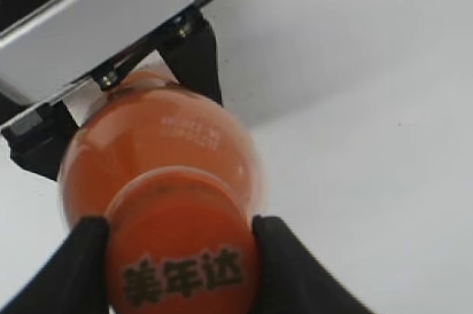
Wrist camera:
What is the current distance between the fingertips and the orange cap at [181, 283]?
About 2.1 centimeters from the orange cap at [181, 283].
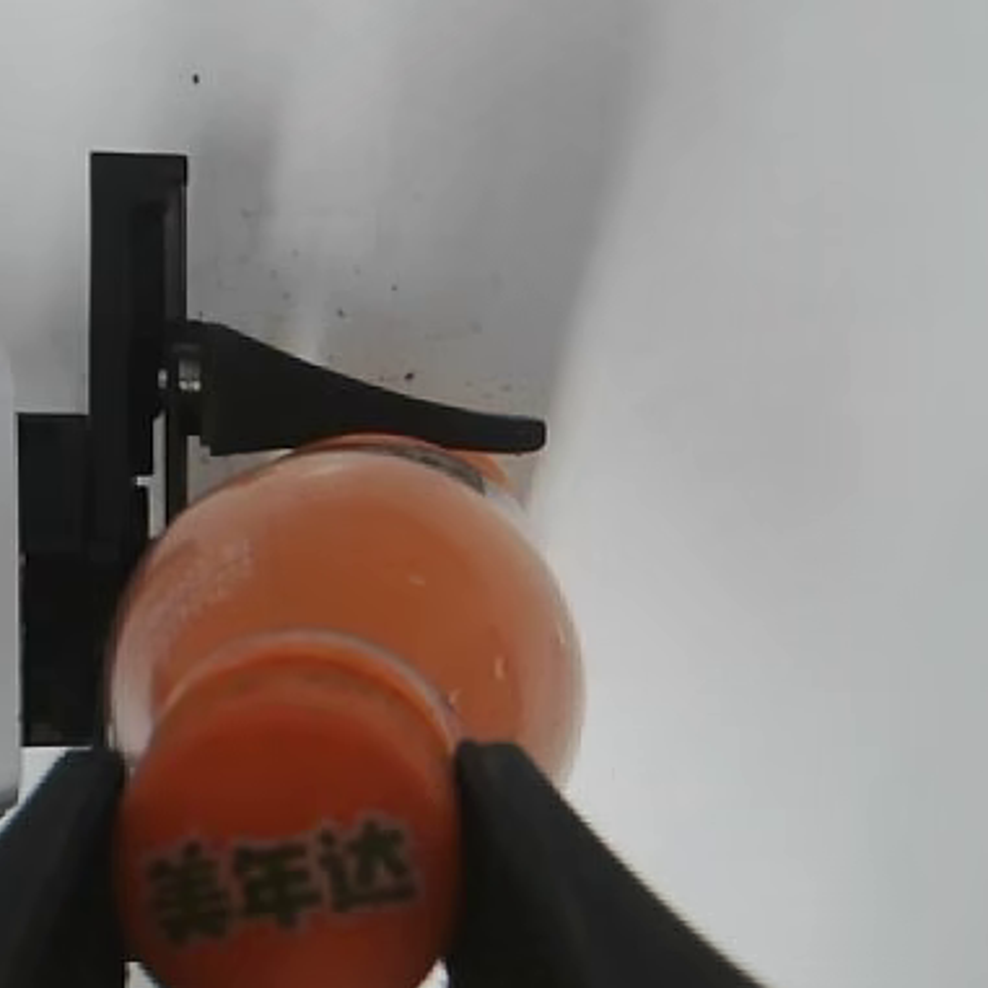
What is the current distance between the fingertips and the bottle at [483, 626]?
About 3.2 centimeters from the bottle at [483, 626].
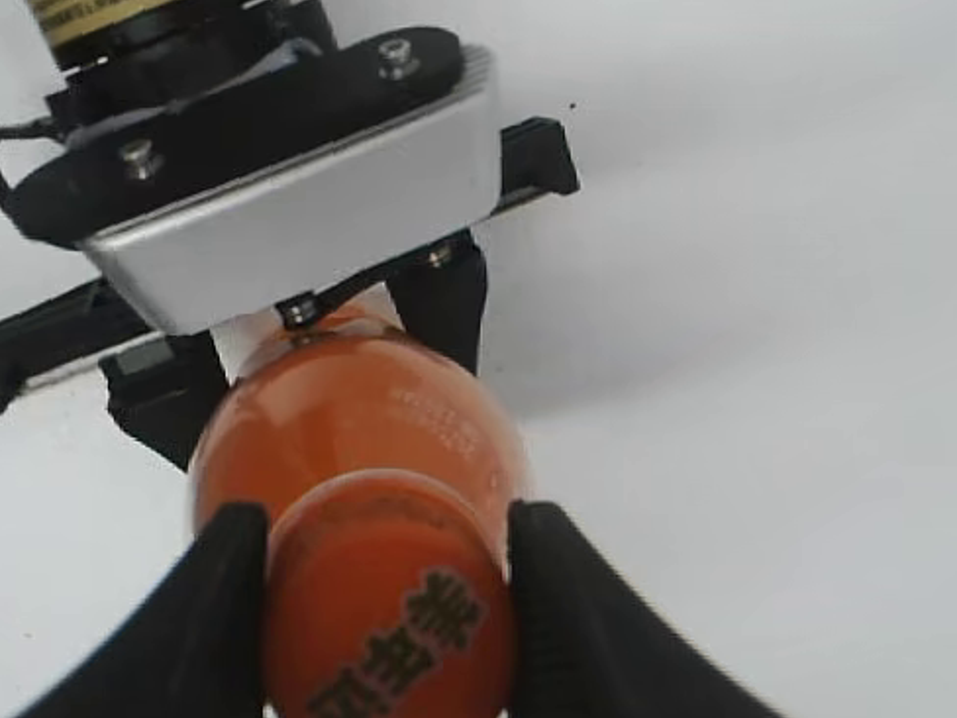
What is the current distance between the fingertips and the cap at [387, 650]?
About 1.9 centimeters from the cap at [387, 650].
